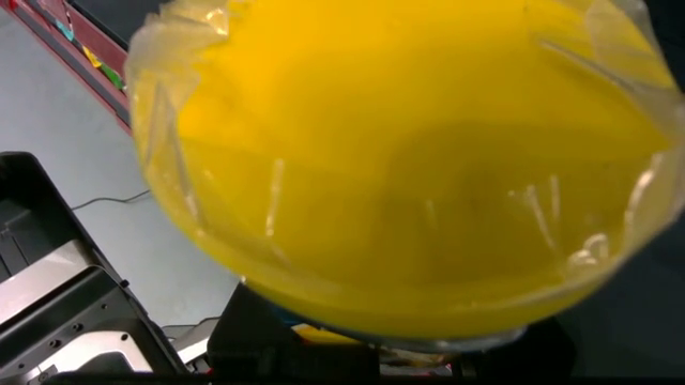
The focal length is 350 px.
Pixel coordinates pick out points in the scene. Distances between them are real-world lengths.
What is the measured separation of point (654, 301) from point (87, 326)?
56.7 cm

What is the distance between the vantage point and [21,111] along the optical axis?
4.916 ft

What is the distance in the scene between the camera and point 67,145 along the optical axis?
145.4cm

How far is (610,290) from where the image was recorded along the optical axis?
24.7 cm

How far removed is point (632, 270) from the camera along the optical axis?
0.833 ft

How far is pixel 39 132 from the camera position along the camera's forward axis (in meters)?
1.470

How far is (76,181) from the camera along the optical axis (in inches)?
55.51

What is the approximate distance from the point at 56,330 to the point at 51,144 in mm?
1386

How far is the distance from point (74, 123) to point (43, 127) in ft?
0.412

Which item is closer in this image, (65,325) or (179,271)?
(65,325)

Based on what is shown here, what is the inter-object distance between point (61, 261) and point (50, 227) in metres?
0.064

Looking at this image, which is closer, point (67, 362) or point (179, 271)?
point (67, 362)

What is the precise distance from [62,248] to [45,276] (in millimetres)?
37

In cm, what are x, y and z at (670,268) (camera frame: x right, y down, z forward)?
(23.9, 5.4, 25.4)

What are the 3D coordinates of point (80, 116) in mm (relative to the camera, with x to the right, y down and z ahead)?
(-1108, -337, 1496)

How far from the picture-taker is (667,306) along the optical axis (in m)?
0.241

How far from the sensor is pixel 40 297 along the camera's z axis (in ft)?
1.416

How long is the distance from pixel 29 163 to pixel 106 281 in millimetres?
246

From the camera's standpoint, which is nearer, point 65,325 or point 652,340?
point 652,340

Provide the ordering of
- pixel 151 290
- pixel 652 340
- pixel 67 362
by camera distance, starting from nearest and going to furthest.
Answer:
pixel 652 340, pixel 67 362, pixel 151 290

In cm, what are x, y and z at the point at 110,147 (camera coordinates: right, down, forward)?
(-95.3, -19.8, 145.5)

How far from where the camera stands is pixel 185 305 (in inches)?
50.23

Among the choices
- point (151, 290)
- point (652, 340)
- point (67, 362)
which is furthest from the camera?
point (151, 290)
